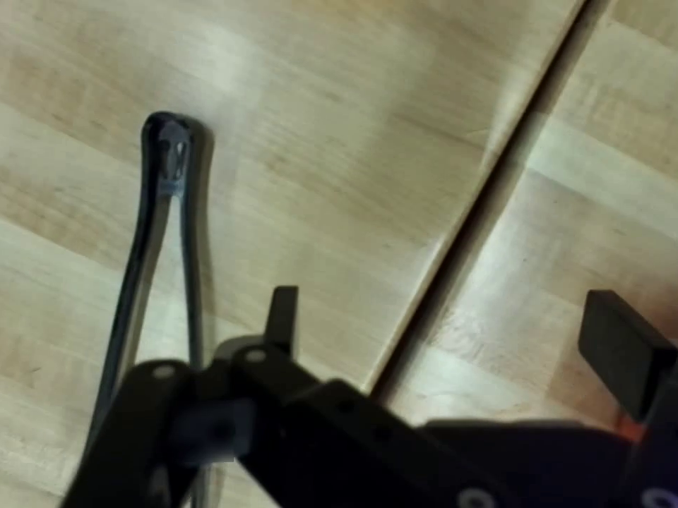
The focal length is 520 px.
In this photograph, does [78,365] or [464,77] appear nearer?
[464,77]

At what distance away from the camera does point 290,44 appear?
24.8 cm

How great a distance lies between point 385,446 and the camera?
0.081 m

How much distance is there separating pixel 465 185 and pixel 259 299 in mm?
121

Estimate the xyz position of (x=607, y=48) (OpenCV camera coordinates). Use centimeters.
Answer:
(13.1, -10.0, 24.9)

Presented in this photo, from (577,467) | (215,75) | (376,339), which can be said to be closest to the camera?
(577,467)

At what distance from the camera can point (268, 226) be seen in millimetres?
265

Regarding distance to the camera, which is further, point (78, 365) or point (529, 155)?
point (78, 365)

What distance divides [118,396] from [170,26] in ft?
0.665

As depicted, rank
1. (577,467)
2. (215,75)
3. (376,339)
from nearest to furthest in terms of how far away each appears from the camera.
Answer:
(577,467) < (215,75) < (376,339)

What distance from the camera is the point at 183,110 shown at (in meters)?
0.254

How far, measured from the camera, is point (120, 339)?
0.904 feet

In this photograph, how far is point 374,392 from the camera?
288 millimetres

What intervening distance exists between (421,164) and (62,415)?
236 mm

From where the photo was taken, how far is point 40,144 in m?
0.258

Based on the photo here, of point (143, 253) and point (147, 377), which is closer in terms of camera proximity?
point (147, 377)

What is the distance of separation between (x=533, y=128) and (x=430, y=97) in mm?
55

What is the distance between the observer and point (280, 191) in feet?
0.860

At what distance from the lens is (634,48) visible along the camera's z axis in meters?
0.249

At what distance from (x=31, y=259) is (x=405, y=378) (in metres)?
0.205

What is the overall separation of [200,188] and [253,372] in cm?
17.1

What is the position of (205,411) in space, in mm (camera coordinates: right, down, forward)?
(-28, 33, 109)

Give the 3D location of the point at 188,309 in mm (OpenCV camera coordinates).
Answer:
(-78, 29, 268)
